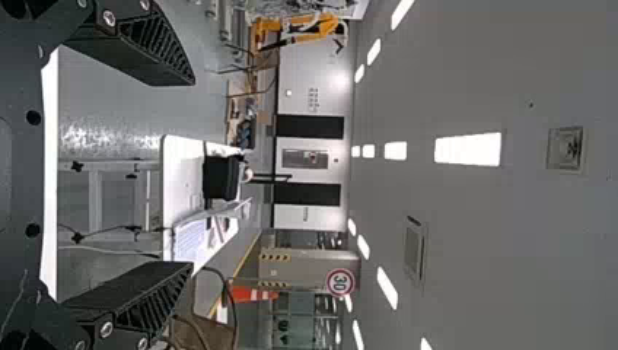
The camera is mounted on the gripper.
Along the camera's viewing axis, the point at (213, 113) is 3.92 m out.
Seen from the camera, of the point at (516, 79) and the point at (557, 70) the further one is the point at (516, 79).
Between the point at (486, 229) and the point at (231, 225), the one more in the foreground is the point at (231, 225).
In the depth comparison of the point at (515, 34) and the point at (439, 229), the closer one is the point at (515, 34).
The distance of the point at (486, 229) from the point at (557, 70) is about 1.29 m.
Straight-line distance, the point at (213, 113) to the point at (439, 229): 2.98 m.
